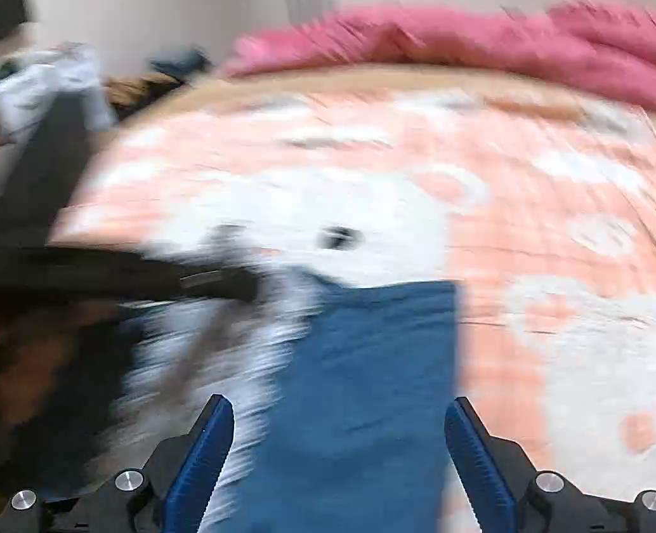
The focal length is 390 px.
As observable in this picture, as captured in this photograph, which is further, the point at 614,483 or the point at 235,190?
the point at 235,190

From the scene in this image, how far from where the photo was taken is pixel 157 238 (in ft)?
1.228

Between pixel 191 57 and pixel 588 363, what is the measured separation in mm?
2592

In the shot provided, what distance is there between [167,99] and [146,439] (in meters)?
1.187

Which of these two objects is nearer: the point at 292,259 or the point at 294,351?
the point at 294,351

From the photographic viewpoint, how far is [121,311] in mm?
235

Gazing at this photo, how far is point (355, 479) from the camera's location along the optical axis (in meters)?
0.152

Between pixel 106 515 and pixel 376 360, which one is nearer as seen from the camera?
pixel 106 515

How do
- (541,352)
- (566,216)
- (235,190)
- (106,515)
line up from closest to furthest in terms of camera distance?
(106,515), (541,352), (566,216), (235,190)

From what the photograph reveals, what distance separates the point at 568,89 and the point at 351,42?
0.579m

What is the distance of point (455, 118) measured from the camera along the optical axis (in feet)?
1.646

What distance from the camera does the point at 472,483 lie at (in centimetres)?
8.2

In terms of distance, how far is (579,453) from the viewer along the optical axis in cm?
14.3

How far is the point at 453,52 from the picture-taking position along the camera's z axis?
2.706 feet

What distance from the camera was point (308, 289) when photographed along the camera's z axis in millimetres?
230

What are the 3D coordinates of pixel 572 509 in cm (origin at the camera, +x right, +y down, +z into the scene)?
(5.0, 4.8, 5.5)

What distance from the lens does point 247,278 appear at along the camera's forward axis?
0.637 ft

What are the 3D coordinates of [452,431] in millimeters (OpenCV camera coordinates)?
(37, 48, 103)

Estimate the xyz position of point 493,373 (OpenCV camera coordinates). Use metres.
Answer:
(0.090, 0.057, 0.193)

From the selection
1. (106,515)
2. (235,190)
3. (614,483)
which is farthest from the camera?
(235,190)

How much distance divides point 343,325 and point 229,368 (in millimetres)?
66

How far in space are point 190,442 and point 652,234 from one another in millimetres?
377

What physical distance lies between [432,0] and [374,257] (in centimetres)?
258.0
